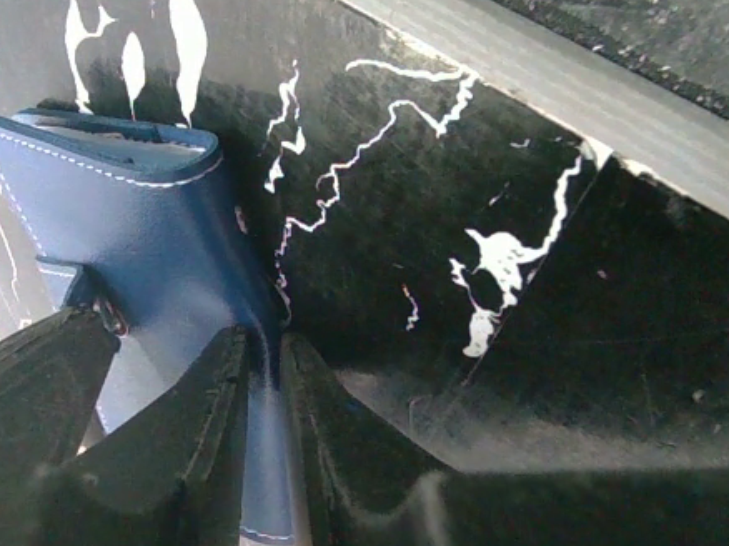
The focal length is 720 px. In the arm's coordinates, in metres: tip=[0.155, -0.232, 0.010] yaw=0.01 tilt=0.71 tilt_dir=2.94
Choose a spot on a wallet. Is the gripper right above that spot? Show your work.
Wallet: pixel (119, 192)
Spot straight below the gripper: (277, 331)
Offset right in the picture ~ -0.026 m
Offset up in the picture ~ 0.033 m
Picture right, in the arm's axes = (cos(yaw), sin(yaw)) = (cos(0.01), sin(0.01)) = (1.000, 0.010)
Picture up, in the arm's axes = (-sin(yaw), cos(yaw)) = (-0.010, 1.000)
Move = offset right * picture right + offset up * picture up = -0.026 * (1.000, 0.010) + 0.033 * (-0.010, 1.000) = (-0.026, 0.033) m
Goal = tip + move = (0.155, -0.232) + (-0.026, 0.033) = (0.129, -0.199) m
Distance to move = sqrt((-0.026)**2 + 0.033**2) = 0.042 m
Lined up (within 0.02 m)? 0.042 >= 0.02, so no
